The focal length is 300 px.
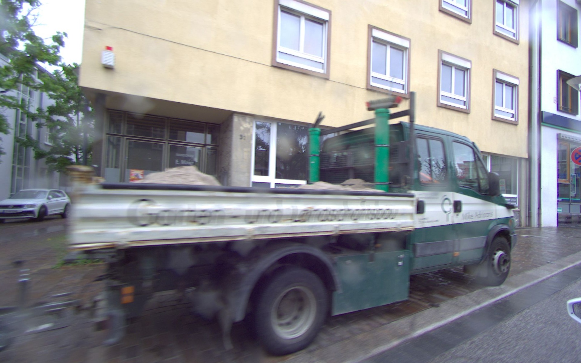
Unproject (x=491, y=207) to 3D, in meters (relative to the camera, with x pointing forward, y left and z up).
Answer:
(4.58, -3.06, -0.35)

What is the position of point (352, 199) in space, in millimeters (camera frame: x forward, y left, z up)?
(2930, -583, -145)

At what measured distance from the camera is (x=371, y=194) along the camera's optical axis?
3024 mm

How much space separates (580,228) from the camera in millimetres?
11133

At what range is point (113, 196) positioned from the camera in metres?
1.89

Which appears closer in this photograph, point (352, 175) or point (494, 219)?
point (352, 175)

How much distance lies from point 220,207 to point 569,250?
8745mm

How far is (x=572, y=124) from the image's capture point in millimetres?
13835

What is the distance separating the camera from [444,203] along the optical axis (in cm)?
394

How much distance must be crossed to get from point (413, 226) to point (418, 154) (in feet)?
2.88

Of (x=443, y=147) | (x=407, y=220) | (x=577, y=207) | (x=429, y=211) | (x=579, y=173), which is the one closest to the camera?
(x=407, y=220)

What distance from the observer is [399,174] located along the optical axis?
3.47 meters

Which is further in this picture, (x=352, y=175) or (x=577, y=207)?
(x=577, y=207)

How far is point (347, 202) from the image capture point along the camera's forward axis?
2.88 meters

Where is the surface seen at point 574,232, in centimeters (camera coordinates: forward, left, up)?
(989, -934, -155)

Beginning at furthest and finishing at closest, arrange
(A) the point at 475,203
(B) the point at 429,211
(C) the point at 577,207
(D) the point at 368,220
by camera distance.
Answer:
(C) the point at 577,207 > (A) the point at 475,203 > (B) the point at 429,211 > (D) the point at 368,220

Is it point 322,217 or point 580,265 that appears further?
point 580,265

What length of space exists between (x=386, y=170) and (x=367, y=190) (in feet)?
2.62

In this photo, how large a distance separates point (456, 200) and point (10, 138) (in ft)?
75.8

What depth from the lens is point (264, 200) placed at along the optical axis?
2.42 meters

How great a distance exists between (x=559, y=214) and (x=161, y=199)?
17285 millimetres

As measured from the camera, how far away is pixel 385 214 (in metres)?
3.17

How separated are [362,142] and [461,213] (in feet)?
5.65
